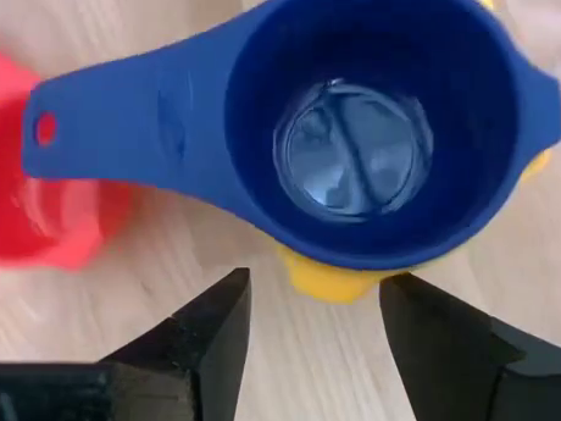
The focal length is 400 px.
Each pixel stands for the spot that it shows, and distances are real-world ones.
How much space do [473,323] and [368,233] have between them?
0.04 metres

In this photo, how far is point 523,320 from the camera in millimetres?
137

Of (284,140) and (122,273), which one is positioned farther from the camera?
(122,273)

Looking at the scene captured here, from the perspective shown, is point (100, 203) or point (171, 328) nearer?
point (171, 328)

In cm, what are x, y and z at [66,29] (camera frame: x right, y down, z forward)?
(-8.5, -7.2, 15.7)

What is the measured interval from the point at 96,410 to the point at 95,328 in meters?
0.13

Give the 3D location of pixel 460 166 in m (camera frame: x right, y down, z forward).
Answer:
(0.048, -0.012, 0.107)

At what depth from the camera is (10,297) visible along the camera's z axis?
0.15 meters

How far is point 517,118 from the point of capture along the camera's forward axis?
0.09 m

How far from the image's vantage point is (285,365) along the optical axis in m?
0.14

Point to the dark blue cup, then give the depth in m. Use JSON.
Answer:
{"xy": [390, 127], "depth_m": 0.120}

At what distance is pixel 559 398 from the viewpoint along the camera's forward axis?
0.05 meters

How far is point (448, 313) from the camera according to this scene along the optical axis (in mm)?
76

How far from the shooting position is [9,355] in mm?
150

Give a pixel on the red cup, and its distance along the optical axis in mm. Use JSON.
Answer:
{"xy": [18, 201], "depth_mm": 139}

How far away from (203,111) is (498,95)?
0.07 metres

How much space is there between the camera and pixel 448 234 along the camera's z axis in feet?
0.30

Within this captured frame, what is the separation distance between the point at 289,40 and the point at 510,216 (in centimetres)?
9.7

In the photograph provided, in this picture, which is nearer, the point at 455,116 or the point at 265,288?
the point at 455,116
